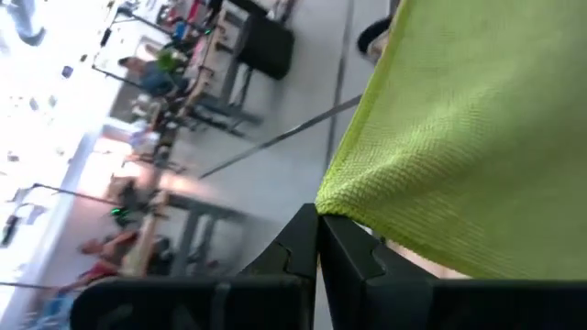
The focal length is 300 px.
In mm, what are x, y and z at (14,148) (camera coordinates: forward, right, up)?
(3382, -3237, 227)

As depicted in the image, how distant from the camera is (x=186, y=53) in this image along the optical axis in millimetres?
3600

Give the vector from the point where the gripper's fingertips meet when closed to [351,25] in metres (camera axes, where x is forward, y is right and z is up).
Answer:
(2.456, 0.477, 1.257)

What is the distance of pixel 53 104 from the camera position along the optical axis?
355.1 centimetres

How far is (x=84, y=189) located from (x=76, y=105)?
3.409 feet

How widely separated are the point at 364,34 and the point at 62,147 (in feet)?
13.699

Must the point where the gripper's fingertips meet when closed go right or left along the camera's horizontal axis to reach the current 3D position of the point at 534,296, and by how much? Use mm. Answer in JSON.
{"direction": "right", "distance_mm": 19}

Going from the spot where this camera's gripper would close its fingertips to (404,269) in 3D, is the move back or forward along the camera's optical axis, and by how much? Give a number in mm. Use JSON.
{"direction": "back", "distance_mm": 48}

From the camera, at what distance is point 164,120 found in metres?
3.944

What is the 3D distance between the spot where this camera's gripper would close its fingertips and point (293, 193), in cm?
237.0

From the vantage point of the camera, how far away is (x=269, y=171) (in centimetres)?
295.5

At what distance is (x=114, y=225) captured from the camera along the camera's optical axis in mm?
3615

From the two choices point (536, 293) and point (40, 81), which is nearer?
point (536, 293)

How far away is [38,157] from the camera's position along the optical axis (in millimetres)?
3456

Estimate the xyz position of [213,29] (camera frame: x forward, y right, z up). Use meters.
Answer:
(3.465, -0.966, 1.620)

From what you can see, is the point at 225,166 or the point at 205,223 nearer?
the point at 205,223

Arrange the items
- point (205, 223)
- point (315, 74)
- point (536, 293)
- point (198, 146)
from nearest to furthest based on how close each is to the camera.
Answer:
point (536, 293) < point (315, 74) < point (205, 223) < point (198, 146)

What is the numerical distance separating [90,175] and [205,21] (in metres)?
2.352

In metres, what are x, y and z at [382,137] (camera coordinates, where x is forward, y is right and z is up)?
(0.120, 0.035, 0.012)

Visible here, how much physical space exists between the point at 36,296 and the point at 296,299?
176.42 inches

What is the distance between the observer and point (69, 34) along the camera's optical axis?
357.9 cm

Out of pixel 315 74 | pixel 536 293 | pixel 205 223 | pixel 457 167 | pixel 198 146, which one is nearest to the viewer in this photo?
pixel 536 293

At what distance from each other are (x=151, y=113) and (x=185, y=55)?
35.48 inches

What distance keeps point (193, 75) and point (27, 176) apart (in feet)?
7.348

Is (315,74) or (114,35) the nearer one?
(315,74)

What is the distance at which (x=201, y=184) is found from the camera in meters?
4.460

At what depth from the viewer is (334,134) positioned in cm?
224.6
